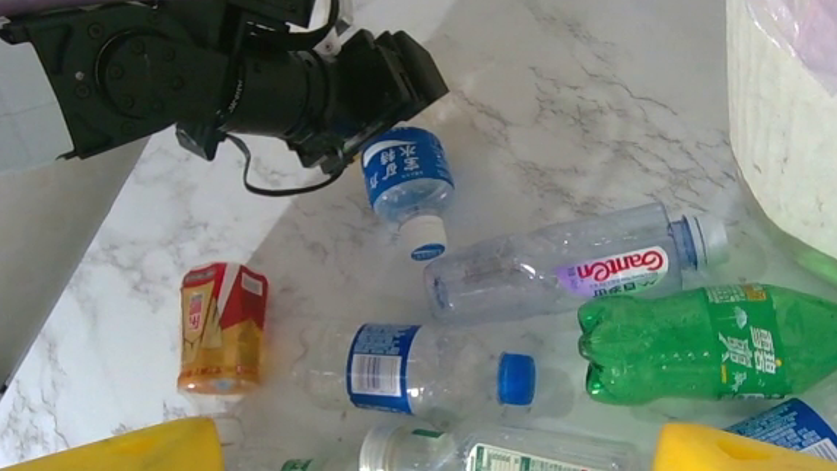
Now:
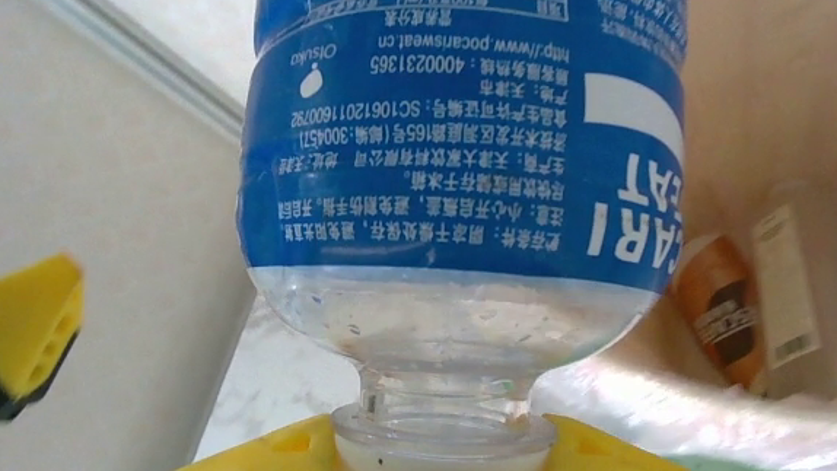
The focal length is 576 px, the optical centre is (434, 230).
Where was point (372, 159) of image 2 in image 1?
moved
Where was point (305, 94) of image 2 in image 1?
moved
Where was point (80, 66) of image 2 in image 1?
out of view
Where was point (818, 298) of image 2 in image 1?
out of view
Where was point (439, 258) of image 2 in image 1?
moved
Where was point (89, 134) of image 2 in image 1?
out of view
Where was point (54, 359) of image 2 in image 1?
out of view
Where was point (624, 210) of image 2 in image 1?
moved
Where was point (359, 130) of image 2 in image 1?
moved
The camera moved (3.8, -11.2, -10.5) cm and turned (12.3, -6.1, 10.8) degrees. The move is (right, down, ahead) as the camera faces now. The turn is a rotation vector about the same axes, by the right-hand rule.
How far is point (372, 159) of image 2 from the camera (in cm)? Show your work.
In image 1: it moved, so can't triangulate
Depth by eye ~ 7.0 cm
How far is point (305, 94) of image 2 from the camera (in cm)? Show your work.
In image 1: it moved, so can't triangulate
Depth by eye ~ 7.5 cm
